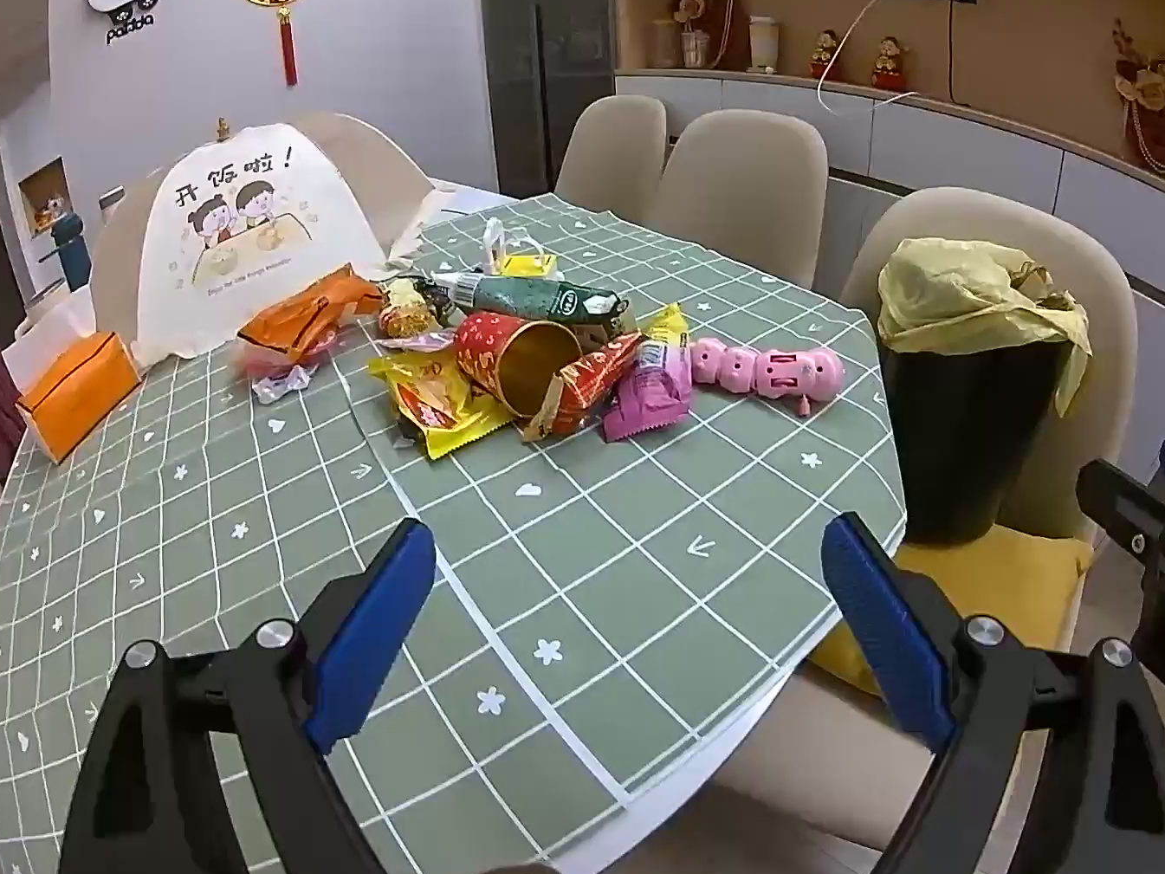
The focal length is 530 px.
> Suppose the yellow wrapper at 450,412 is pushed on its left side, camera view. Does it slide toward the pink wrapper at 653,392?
yes
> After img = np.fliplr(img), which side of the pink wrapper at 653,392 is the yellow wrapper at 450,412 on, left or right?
right
